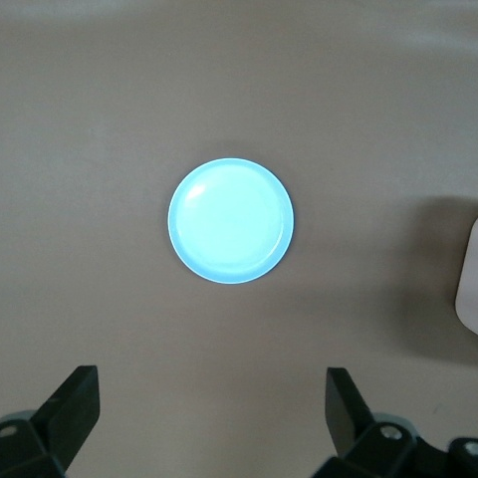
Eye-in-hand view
* **the light blue plate at (231, 208) distance (gripper tips):** 17.1 inches
